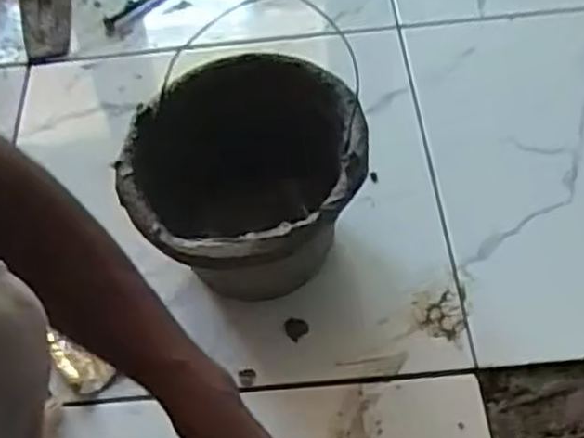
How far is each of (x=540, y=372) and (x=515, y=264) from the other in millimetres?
127

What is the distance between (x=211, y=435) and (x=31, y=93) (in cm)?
70.7

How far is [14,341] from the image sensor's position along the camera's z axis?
0.950 feet

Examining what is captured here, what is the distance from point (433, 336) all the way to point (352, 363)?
86mm

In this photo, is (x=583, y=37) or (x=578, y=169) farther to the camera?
(x=583, y=37)

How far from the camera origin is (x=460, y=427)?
659 mm

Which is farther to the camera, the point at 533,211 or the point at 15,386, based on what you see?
the point at 533,211

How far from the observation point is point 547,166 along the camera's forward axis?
830mm

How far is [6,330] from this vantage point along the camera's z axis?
0.938 ft

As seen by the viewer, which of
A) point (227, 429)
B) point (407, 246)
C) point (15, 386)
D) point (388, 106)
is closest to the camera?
point (15, 386)

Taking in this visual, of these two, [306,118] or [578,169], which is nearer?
[306,118]

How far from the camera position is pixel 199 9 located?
3.517 ft

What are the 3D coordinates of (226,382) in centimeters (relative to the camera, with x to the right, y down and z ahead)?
(-4.1, 10.3, 45.1)

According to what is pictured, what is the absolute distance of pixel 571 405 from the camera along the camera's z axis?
67.2 centimetres

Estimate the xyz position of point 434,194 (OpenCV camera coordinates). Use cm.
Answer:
(15.6, -2.6, 80.5)

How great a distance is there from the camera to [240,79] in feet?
2.40

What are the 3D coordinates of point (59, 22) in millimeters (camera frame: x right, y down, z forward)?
(-324, -273, 1024)

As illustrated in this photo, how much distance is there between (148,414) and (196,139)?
272 millimetres

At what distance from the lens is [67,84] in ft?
3.23

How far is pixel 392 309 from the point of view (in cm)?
73.4

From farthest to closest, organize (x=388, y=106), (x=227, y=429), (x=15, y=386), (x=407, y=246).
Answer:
(x=388, y=106)
(x=407, y=246)
(x=227, y=429)
(x=15, y=386)

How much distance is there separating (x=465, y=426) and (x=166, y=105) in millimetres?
414

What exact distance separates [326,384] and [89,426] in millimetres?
233
